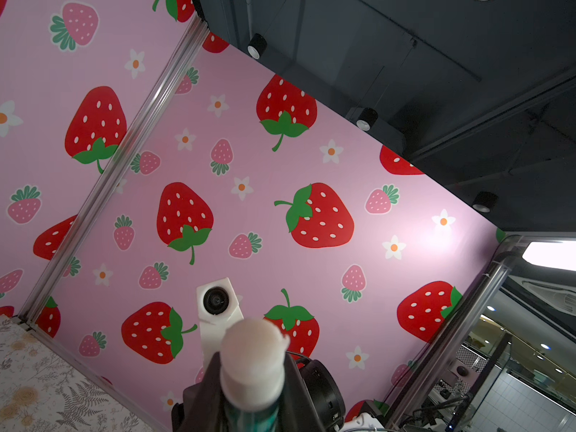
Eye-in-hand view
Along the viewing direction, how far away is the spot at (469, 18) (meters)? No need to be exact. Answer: 2.17 meters.
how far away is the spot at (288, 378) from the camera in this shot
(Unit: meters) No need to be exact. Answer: 0.08 meters.
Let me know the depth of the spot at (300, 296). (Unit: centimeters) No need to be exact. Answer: 66 centimeters.
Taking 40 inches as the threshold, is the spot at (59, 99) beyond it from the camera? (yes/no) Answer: No.
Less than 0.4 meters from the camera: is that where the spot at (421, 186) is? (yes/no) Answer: No.
